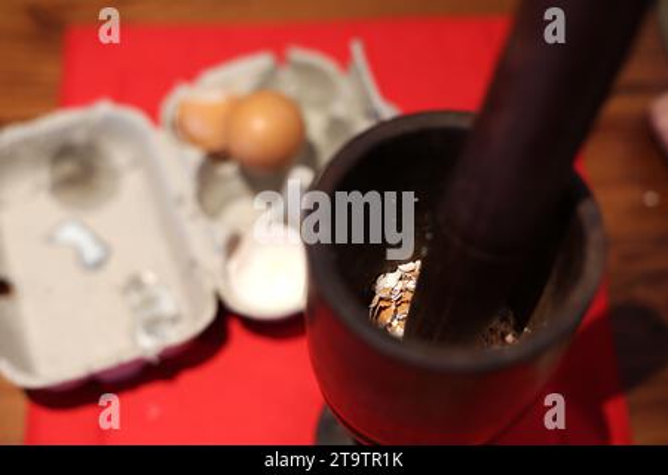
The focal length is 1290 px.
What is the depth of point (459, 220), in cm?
50.8
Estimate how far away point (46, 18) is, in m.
0.863
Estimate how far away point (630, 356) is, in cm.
77.3
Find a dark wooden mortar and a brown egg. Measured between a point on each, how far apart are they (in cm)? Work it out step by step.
Dark wooden mortar: at (419, 367), depth ≈ 50.9 cm
Brown egg: at (264, 131), depth ≈ 76.1 cm
Difference in the image plane ≈ 13.6 cm
Depth difference = 76.1 − 50.9 = 25.2 cm
Total distance = √(difference in the image plane² + depth difference²) = √(13.6² + 25.2²) = 28.6 cm
